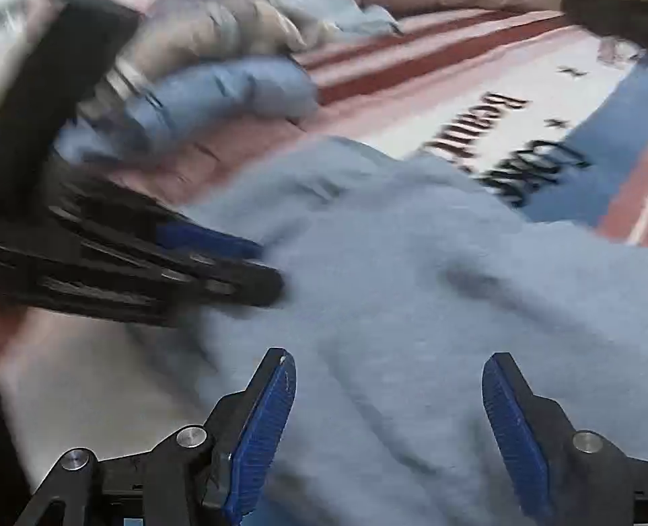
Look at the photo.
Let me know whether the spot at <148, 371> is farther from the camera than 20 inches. no
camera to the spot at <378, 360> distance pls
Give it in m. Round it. 0.17 metres
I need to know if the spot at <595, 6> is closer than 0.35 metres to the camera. no
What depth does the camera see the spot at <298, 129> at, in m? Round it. 0.39 metres
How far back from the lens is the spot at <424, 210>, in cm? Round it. 22 centimetres
